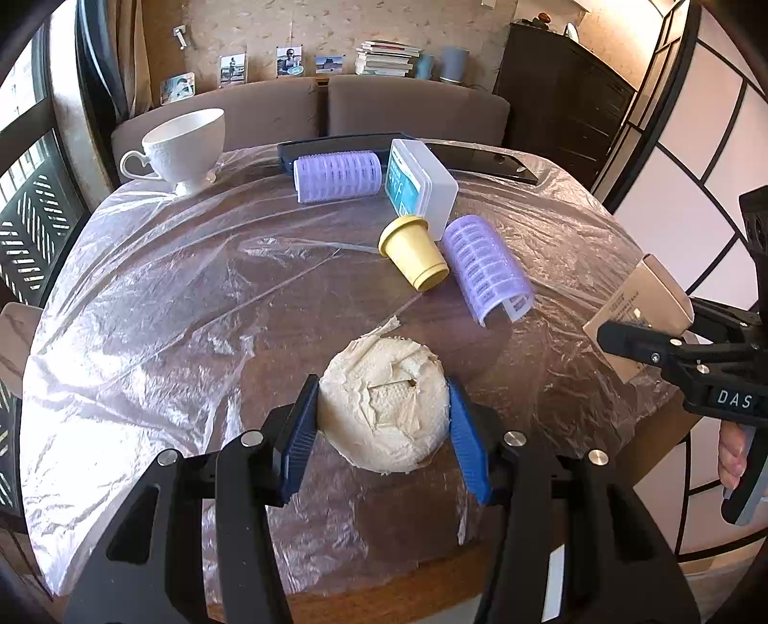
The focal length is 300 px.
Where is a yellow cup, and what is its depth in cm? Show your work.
Position in the image: (415, 252)
Opposite edges: (390, 224), (444, 279)
Size in the image = √((444 - 390)² + (279 - 224)²) = 77 px
True size ≈ 4.5 cm
Distance from the camera = focal length · true size / size in the image = 300 · 4.5 / 77 = 17.5 cm
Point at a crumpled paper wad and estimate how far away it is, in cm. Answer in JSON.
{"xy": [384, 408], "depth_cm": 9.4}
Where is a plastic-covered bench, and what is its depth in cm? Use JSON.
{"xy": [159, 307], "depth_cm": 14.6}
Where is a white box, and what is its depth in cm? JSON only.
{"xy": [423, 185], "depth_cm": 16.9}
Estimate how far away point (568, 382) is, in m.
0.151
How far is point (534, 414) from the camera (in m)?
0.138
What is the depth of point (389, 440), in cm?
8.9
